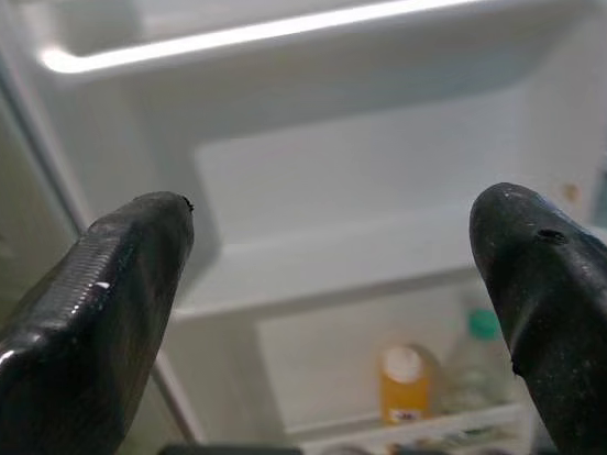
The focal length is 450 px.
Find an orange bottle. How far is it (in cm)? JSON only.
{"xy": [404, 369], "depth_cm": 49.3}
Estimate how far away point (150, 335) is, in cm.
7.9
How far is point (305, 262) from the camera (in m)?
0.41
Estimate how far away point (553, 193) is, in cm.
34.9
